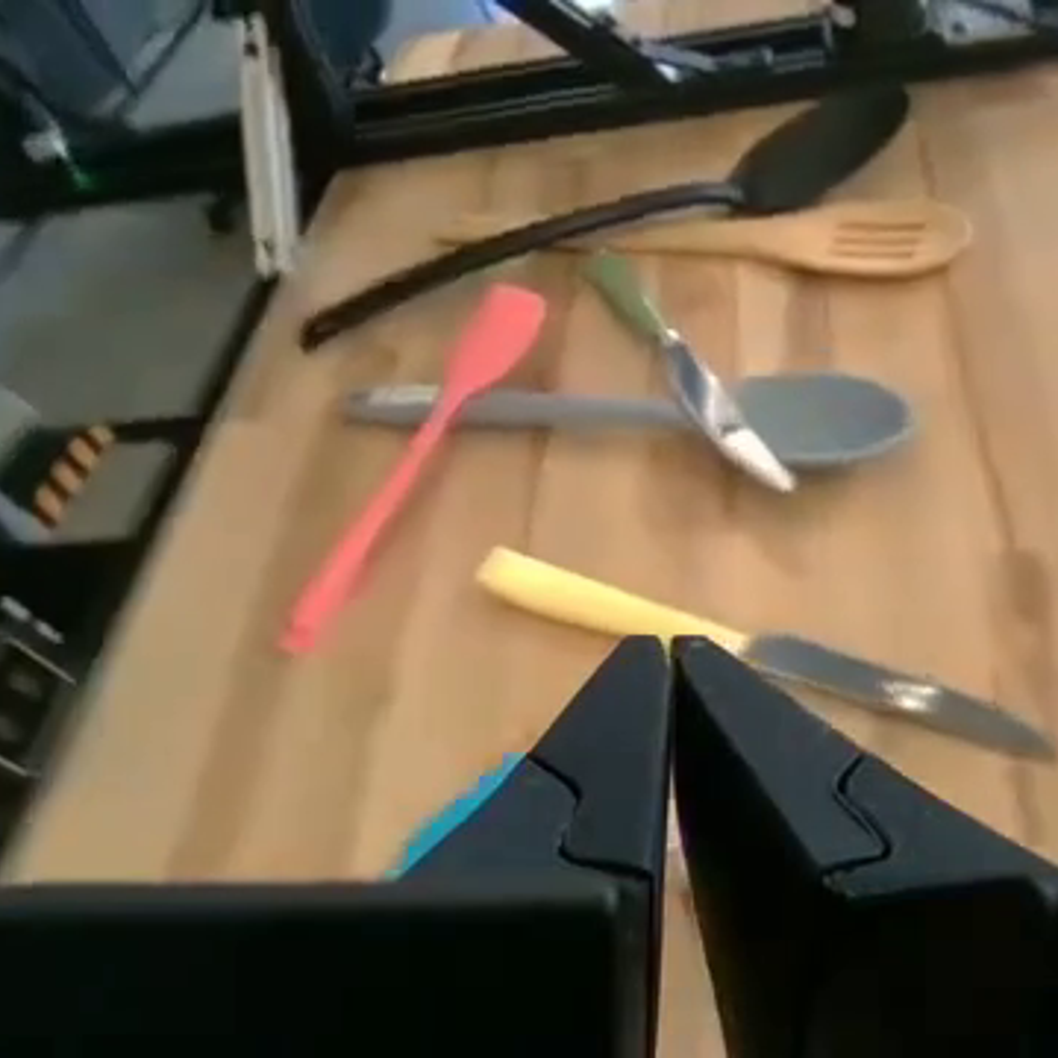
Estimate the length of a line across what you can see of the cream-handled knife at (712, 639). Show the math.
True size ≈ 21.2 cm
Edge pixels: (479, 569), (1050, 742)
Apparent size = √((1050 - 479)² + (742 - 569)²) = 597 px
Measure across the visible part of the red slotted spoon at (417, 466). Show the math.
True size ≈ 19.7 cm
Edge pixels: (304, 650), (525, 292)
Apparent size = √((525 - 304)² + (650 - 292)²) = 421 px
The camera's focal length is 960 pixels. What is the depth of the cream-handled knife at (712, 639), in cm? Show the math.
Depth = focal length · true size / apparent size = 960 · 21.2 / 597 = 34.1 cm
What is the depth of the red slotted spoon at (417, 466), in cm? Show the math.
Depth = focal length · true size / apparent size = 960 · 19.7 / 421 = 44.9 cm
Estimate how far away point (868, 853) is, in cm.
6.1
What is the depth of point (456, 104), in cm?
65.0
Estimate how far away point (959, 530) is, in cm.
36.4
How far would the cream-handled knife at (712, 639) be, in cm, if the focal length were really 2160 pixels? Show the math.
Depth = focal length · true size / apparent size = 2160 · 21.2 / 597 = 76.7 cm
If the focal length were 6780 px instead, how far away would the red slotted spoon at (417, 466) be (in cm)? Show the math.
Depth = focal length · true size / apparent size = 6780 · 19.7 / 421 = 317.3 cm
